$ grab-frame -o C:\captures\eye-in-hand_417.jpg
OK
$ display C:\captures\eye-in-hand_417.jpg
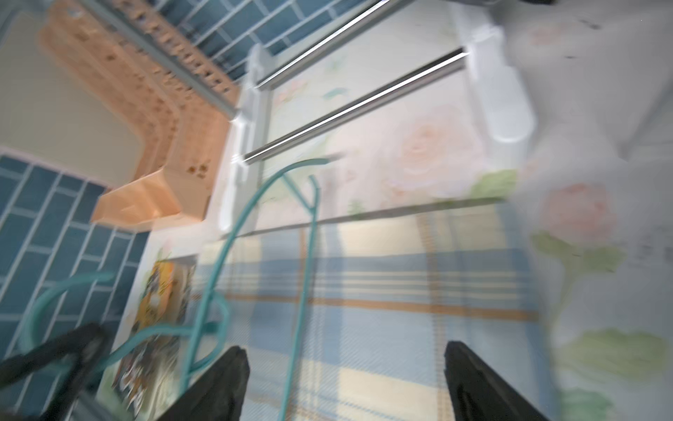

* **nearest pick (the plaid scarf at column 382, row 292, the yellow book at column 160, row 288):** The plaid scarf
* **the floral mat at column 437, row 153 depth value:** 0.269 metres
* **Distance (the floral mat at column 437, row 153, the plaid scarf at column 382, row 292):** 0.157 metres
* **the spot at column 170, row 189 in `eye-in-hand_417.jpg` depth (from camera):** 0.424 metres
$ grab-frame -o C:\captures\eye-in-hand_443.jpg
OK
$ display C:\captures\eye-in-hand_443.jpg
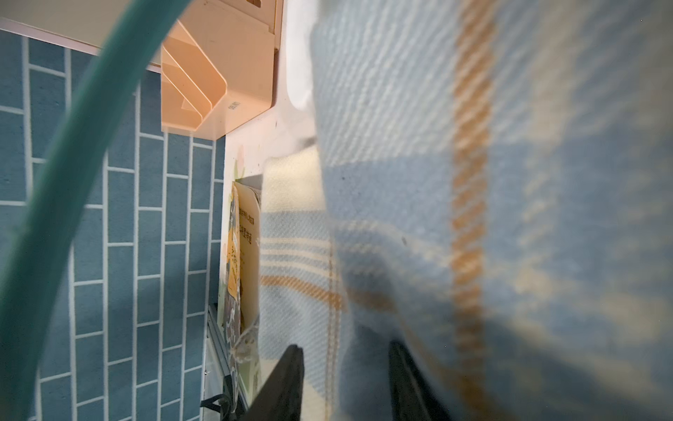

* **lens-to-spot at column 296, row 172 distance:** 0.140 metres
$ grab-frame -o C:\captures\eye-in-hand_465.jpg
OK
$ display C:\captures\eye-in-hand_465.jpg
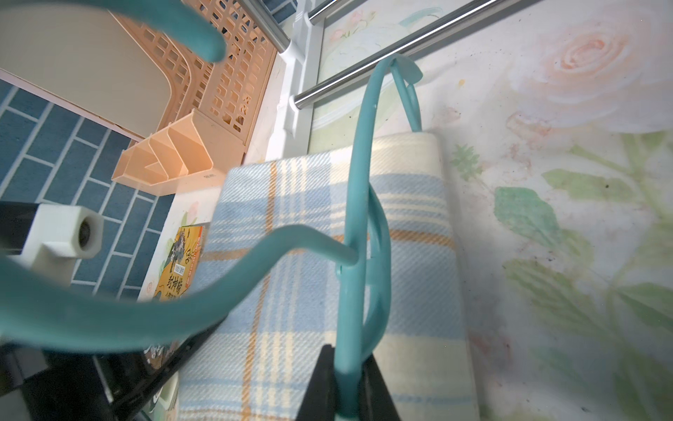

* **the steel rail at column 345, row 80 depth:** 0.289 metres
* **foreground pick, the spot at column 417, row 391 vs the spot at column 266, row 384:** The spot at column 417, row 391
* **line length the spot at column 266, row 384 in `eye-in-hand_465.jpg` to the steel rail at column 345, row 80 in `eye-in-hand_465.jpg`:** 0.299 metres
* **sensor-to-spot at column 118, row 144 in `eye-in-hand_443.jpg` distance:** 0.412 metres
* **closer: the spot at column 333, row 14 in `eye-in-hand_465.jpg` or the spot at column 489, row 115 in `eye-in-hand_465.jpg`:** The spot at column 489, row 115 in `eye-in-hand_465.jpg`
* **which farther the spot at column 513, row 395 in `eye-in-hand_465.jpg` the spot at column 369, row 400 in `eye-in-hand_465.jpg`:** The spot at column 513, row 395 in `eye-in-hand_465.jpg`
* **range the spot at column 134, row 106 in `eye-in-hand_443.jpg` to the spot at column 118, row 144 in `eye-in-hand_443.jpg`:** 0.069 metres
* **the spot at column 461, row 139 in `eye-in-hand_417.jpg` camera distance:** 0.260 metres
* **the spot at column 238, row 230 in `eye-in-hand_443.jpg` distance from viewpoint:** 0.282 metres
